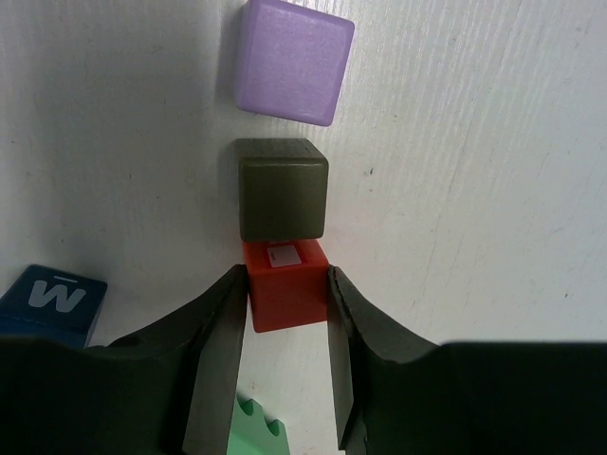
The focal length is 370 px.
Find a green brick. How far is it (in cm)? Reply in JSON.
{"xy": [283, 172], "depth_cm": 11.8}
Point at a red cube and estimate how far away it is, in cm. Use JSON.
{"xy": [287, 270], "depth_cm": 13.5}
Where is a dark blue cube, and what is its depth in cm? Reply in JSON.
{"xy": [51, 303], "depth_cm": 13.1}
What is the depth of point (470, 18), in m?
0.137
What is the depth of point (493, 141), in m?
0.163
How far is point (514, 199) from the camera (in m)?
0.180
